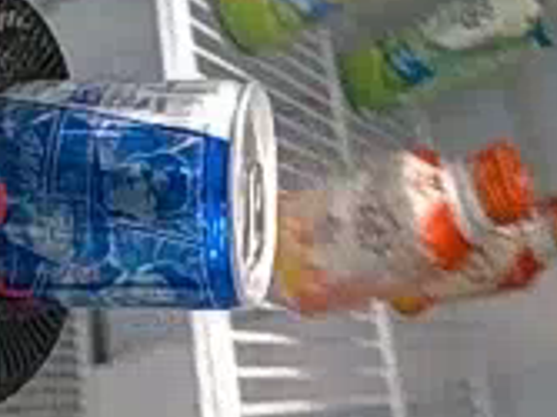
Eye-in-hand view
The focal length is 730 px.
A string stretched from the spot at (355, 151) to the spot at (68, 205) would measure 39.3 cm.
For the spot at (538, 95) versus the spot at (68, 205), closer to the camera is the spot at (68, 205).
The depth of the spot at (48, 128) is 15.7 cm.
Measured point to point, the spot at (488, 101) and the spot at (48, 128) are 53.5 cm apart.
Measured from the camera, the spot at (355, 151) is 53.0 cm away.
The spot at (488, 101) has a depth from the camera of 63.1 cm.
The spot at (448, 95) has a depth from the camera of 65.0 cm.
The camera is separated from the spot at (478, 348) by 58.6 cm.
